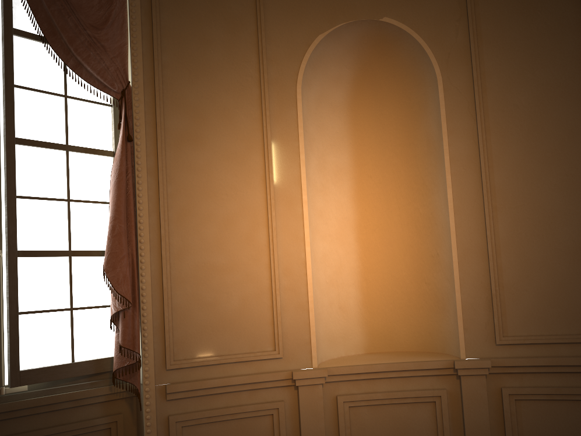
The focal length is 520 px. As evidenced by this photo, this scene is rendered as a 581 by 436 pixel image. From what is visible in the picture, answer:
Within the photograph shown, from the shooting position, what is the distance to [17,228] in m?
2.88

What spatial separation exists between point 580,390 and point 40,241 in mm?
3218

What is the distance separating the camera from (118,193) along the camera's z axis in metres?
2.98

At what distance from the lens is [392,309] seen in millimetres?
3675

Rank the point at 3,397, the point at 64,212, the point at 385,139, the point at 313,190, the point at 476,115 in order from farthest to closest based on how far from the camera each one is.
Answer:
1. the point at 385,139
2. the point at 313,190
3. the point at 476,115
4. the point at 64,212
5. the point at 3,397

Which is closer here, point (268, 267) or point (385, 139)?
point (268, 267)

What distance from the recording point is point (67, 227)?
3.06m

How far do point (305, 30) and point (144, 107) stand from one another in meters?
1.17

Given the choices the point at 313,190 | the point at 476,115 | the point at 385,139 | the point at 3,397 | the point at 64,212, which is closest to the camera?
the point at 3,397

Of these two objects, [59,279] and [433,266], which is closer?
[59,279]

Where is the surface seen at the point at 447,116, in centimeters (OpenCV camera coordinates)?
(102, -66, 334)

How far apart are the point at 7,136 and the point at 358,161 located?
2233 millimetres

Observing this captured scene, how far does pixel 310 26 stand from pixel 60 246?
209cm

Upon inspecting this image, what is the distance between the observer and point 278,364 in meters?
3.18

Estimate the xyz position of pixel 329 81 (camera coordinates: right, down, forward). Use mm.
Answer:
(284, -982, 3780)

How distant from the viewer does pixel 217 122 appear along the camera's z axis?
331cm

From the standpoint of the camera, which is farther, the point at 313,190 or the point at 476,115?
the point at 313,190

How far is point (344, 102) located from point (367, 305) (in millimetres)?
1502

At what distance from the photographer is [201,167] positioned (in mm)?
3245

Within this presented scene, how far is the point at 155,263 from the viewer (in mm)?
3081

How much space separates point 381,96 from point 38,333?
2.74 metres

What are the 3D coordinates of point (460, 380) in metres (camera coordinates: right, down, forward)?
(1.06, 1.01, 3.14)

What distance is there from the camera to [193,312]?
3.11 meters
